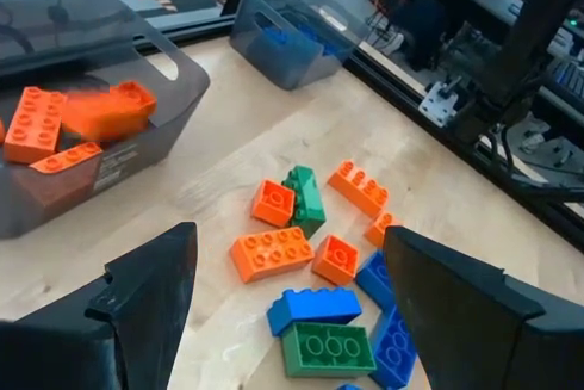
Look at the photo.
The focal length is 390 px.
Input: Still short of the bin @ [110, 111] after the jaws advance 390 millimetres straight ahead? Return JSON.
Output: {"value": false}
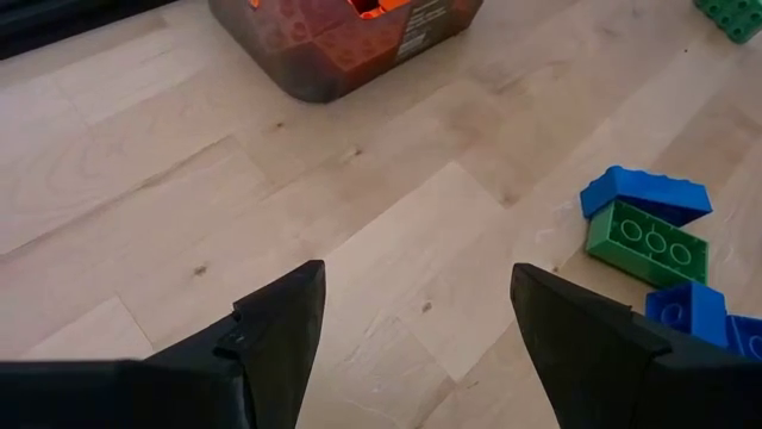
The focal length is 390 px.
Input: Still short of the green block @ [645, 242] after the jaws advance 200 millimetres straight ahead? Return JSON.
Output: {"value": false}
